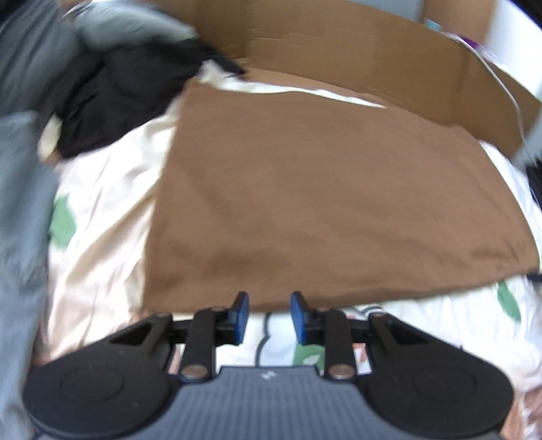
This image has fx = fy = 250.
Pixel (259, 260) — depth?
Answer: about 19.5 centimeters
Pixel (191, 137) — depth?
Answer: about 26.3 centimeters
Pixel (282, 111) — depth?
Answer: about 30.6 centimeters
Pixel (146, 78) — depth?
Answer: about 27.5 centimeters
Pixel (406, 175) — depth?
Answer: about 26.5 centimeters
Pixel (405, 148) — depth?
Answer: about 29.8 centimeters
